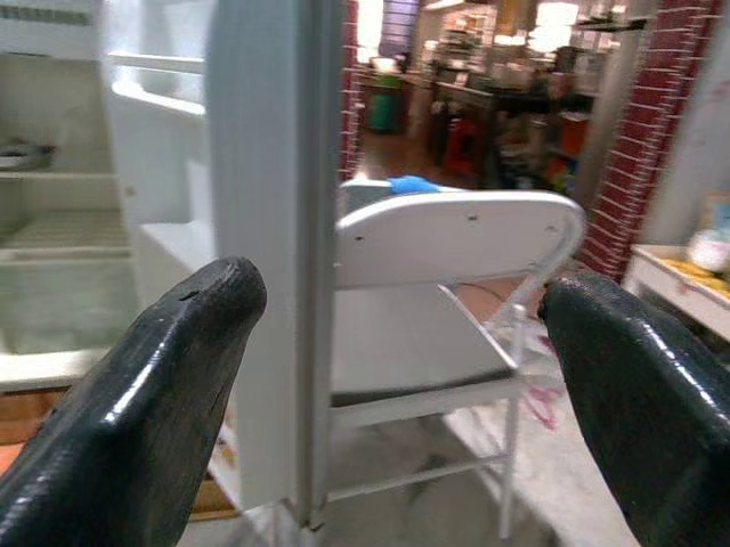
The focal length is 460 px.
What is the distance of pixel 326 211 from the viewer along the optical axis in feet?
1.576

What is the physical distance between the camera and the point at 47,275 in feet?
2.763

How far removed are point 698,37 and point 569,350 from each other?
4.820 ft

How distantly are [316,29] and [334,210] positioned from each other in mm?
170

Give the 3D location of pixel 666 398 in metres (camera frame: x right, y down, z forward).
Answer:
(0.041, 0.018, 0.063)

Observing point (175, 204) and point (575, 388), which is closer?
point (575, 388)

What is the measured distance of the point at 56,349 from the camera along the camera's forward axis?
886 millimetres

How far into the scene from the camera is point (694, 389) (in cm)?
6.1

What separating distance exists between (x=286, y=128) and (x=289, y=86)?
0.038 meters

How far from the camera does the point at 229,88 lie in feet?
1.327

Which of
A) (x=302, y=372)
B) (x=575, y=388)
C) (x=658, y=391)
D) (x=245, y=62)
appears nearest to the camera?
(x=658, y=391)

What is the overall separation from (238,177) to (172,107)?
6.13 inches

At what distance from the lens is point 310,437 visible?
1.958 ft

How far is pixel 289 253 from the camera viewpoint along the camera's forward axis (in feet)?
1.622

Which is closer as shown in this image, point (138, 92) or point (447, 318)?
point (138, 92)

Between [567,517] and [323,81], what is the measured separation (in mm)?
1038

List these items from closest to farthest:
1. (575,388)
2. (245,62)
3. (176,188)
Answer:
(575,388)
(245,62)
(176,188)

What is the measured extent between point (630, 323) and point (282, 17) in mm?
411

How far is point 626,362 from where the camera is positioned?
7.1 cm

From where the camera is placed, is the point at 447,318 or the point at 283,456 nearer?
the point at 283,456

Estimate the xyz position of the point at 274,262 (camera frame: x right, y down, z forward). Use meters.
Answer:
(-0.096, -0.006, 0.491)

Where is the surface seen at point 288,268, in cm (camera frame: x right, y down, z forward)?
(-8.3, 0.0, 50.0)

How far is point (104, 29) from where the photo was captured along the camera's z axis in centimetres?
63.1
